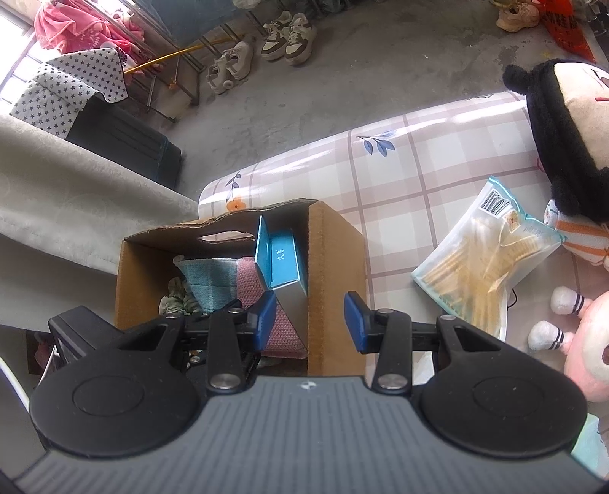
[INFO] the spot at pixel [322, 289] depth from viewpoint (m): 0.197
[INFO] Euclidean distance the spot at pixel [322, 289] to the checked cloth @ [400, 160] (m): 0.191
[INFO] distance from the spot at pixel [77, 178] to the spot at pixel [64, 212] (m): 0.110
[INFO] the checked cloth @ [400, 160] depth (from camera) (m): 0.308
